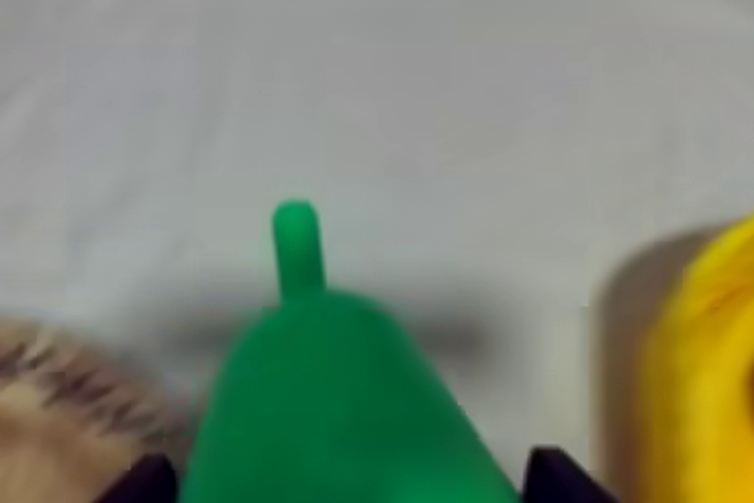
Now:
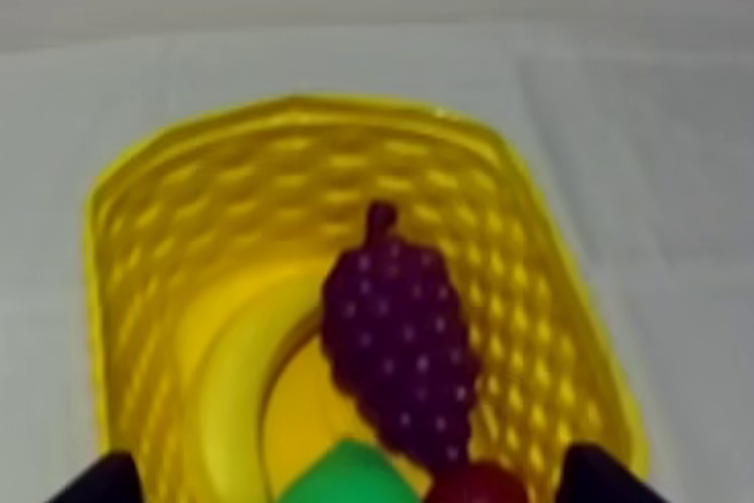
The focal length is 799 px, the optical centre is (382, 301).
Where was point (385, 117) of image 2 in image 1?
out of view
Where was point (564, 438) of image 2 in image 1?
out of view
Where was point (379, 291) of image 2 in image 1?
out of view
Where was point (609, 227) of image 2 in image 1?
out of view
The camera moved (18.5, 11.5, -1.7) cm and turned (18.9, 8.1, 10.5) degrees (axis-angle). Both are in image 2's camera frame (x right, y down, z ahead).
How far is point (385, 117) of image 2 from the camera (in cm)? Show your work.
In image 1: out of view, so can't triangulate
Estimated depth ≈ 34.4 cm
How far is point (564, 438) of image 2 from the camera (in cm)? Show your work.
In image 1: out of view, so can't triangulate
Estimated depth ≈ 30.8 cm
